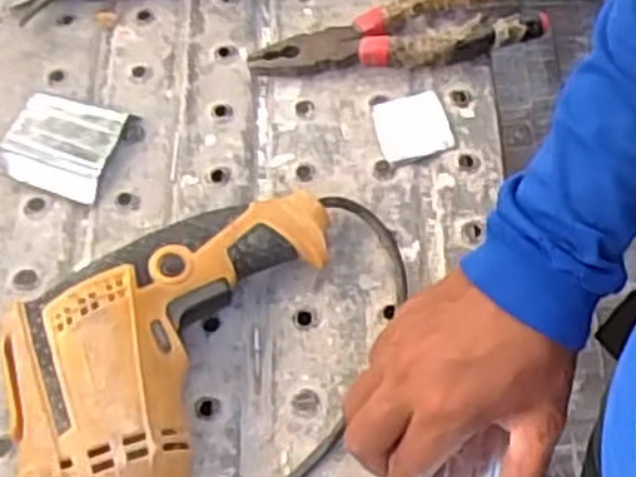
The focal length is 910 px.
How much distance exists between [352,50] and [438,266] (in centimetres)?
16.2

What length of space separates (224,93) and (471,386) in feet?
0.964

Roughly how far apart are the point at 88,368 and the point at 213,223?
0.106 metres

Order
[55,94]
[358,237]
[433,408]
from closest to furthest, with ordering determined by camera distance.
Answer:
1. [433,408]
2. [358,237]
3. [55,94]

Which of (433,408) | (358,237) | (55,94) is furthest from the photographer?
(55,94)

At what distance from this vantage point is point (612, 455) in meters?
0.391

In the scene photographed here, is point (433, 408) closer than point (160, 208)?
Yes

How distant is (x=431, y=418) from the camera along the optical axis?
1.351ft

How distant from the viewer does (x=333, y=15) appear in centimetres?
64.2

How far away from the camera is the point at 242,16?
0.651 metres

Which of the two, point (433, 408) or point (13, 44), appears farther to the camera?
point (13, 44)

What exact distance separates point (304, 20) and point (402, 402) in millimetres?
322

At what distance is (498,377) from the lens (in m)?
0.411

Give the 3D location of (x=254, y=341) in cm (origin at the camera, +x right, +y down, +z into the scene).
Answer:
(-3.4, 5.9, 53.3)

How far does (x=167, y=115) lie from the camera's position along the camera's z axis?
2.015 feet

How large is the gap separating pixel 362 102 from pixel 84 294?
0.729 ft

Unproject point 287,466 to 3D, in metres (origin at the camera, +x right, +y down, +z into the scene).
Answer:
(-0.015, 0.122, 0.497)

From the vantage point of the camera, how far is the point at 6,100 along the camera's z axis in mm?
626

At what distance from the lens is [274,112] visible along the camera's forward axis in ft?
2.009

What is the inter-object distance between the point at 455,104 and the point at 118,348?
26.8 centimetres

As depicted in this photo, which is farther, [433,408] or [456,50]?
[456,50]

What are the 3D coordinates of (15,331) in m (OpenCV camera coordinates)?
(-0.147, 0.046, 0.481)

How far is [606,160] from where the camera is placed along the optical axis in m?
0.387
